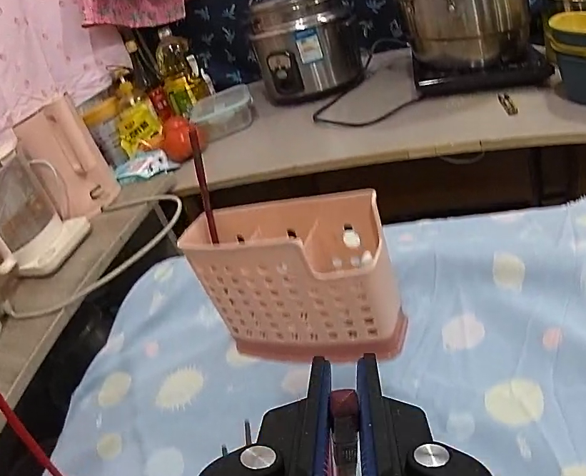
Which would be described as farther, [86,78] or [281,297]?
[86,78]

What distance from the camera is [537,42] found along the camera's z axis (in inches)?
33.52

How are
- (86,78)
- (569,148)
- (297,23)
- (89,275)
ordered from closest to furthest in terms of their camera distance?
1. (89,275)
2. (569,148)
3. (297,23)
4. (86,78)

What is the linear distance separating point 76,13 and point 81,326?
879mm

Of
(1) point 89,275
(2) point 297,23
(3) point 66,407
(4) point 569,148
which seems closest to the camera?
(1) point 89,275

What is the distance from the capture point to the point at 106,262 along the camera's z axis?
0.67 metres

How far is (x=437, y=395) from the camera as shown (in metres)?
0.34

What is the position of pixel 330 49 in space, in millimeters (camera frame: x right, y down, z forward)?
(74, -424, 930)

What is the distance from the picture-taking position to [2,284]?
0.67 m

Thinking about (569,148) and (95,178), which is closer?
(569,148)

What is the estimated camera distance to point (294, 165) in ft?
2.47

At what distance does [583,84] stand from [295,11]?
0.61 meters

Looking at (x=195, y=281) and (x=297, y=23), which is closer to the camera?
(x=195, y=281)

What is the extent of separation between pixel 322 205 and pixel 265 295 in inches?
3.85

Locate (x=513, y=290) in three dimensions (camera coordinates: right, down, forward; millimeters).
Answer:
(216, 50, 396)

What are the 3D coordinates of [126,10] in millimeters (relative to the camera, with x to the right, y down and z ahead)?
(-497, -657, 1098)

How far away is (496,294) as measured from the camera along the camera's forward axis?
0.40 m

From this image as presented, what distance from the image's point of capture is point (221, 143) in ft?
3.19

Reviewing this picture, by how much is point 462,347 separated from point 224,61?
4.005 ft

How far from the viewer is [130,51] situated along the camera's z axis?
42.80 inches

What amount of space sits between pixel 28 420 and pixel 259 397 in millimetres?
645

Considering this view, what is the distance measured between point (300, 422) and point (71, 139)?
778 mm

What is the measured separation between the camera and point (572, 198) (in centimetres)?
76.1
